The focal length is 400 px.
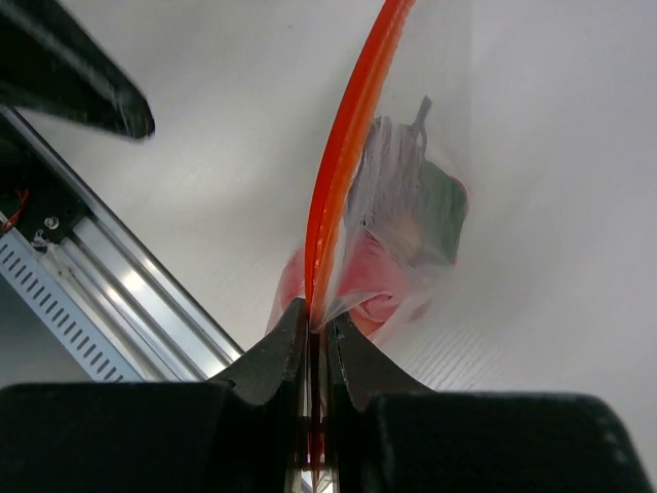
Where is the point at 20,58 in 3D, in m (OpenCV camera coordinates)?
(-0.067, -0.041, 0.086)

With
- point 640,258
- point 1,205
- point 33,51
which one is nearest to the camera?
point 33,51

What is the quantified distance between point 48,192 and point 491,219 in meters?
0.457

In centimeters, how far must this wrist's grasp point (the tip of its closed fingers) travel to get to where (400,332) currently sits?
24.9

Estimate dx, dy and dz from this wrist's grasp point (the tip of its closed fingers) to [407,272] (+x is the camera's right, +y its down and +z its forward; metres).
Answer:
(0.076, 0.001, 0.220)

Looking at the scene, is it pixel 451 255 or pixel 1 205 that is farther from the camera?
pixel 1 205

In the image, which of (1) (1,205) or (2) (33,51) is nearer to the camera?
(2) (33,51)

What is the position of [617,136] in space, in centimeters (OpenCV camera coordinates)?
(27.3, -10.8, 37.6)

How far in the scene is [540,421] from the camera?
1.22 inches

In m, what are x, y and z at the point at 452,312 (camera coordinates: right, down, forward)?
(0.116, 0.059, 0.377)

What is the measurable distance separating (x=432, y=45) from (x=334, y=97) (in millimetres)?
111

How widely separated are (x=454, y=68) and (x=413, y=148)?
0.301ft

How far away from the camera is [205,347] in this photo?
0.399m

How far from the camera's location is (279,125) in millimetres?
414

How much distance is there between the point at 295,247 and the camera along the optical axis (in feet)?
1.303

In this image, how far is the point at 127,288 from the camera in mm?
414

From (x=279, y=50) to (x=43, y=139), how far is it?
282 millimetres

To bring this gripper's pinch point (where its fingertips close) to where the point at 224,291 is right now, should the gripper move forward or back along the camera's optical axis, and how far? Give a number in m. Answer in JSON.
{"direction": "forward", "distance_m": 0.254}

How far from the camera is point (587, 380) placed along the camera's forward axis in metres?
0.358

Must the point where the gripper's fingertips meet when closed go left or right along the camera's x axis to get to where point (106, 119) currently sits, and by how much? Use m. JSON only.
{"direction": "left", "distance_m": 0.048}

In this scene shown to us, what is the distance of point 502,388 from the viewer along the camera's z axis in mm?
365

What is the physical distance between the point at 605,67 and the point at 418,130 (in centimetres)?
18.8

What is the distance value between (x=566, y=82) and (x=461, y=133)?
0.112 metres

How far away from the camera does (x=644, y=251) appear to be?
36.3 centimetres

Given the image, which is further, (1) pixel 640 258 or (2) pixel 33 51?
(1) pixel 640 258

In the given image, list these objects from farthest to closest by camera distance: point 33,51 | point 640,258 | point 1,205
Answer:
1. point 1,205
2. point 640,258
3. point 33,51

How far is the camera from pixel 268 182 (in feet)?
1.342
